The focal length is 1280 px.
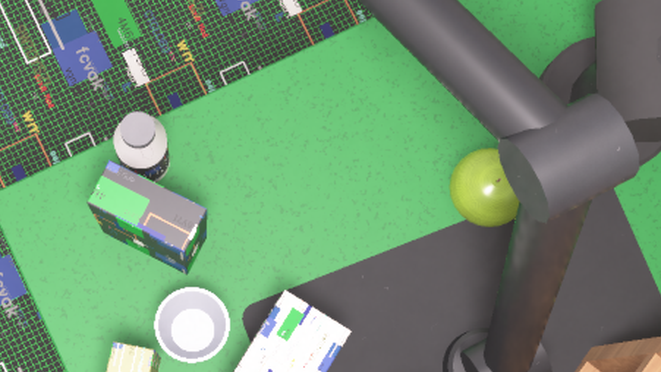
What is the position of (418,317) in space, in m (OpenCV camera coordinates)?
(0.084, 0.126, 1.235)

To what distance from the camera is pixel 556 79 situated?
1252 millimetres

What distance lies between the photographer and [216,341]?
1166 mm

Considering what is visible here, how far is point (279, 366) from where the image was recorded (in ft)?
3.474

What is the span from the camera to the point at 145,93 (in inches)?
86.37

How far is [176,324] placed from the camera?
3.963 ft

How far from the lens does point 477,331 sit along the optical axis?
1204mm

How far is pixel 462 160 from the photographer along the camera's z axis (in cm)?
122.2

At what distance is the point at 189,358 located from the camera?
1.131 metres

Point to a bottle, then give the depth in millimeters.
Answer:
[142,145], 1091 millimeters
